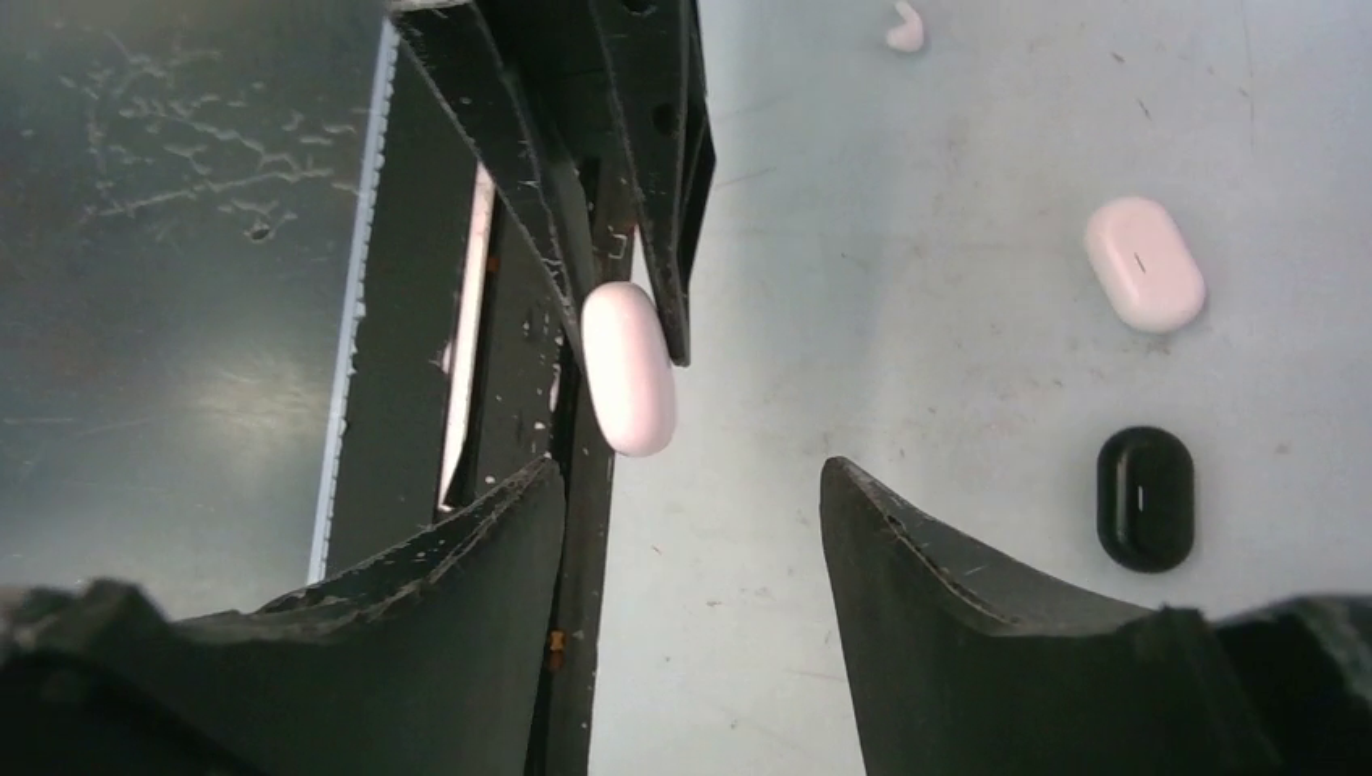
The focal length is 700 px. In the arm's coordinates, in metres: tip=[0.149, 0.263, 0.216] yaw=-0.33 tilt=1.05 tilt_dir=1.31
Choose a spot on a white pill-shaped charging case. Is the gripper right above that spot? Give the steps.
White pill-shaped charging case: pixel (1151, 278)
Where the gripper would land: (740, 490)
Gap right in the image ≈ 0.193 m
Gap up in the image ≈ 0.094 m
Image right, in the arm's axes = (cos(yaw), sin(yaw)) = (cos(-0.33), sin(-0.33)) = (0.946, -0.324)
Image up, in the arm's axes = (-sin(yaw), cos(yaw)) = (0.324, 0.946)
Move = gap right × image right + gap up × image up = 0.193 × (0.946, -0.324) + 0.094 × (0.324, 0.946) = (0.213, 0.026) m
Target = tip + move = (0.149, 0.263) + (0.213, 0.026) = (0.362, 0.289) m
Length of the move = √(0.213² + 0.026²) = 0.215 m
Lined up (within 0.02 m)? 0.215 ≥ 0.02, so no
